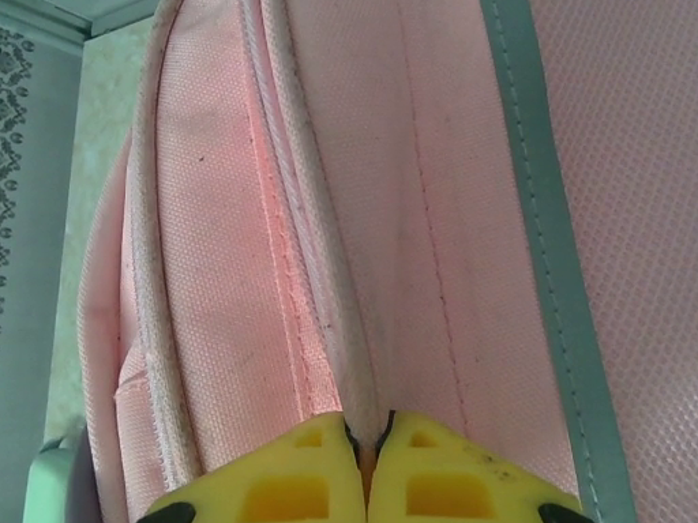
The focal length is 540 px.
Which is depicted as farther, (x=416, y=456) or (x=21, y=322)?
(x=21, y=322)

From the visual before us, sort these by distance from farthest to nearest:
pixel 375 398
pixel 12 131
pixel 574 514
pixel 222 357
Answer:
pixel 12 131
pixel 222 357
pixel 375 398
pixel 574 514

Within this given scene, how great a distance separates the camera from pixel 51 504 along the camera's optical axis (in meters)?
0.550

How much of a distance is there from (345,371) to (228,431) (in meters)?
0.041

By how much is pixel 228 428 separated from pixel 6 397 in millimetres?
702

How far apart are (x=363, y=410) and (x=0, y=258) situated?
718 millimetres

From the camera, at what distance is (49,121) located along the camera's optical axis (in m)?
0.697

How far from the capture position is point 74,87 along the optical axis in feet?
2.359

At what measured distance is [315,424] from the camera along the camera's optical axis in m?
0.087

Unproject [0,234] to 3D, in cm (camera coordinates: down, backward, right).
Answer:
(-3.3, -66.0, -42.5)

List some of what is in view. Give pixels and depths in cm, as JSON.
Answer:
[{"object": "bag", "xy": [340, 181], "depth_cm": 9.9}]

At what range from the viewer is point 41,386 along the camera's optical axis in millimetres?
675

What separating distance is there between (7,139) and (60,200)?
9.4 centimetres

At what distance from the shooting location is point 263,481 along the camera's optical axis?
7.1 centimetres

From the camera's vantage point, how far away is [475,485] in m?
0.070

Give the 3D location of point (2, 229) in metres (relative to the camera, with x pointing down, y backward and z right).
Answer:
(-0.039, -0.662, -0.424)

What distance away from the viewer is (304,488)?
0.072m

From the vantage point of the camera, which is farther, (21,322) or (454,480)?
(21,322)
